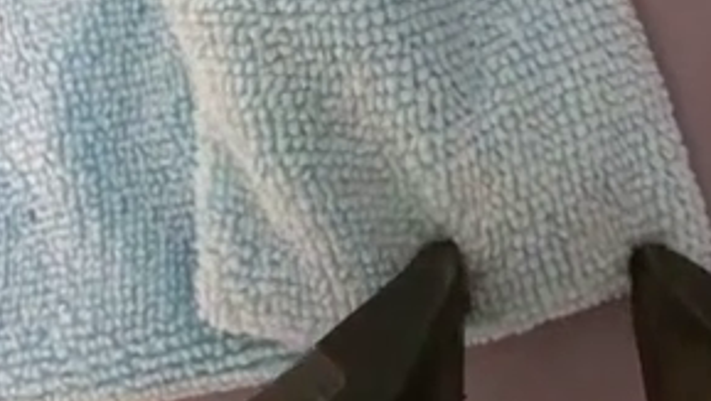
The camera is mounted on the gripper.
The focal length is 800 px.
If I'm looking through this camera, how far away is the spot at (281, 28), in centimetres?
10.7 centimetres
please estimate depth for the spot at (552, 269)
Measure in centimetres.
10.7 centimetres
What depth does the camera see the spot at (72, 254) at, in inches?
5.2 inches
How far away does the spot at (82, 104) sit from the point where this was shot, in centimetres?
13.0 centimetres
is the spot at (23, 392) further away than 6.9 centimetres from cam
yes
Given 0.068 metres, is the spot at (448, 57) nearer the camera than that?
no
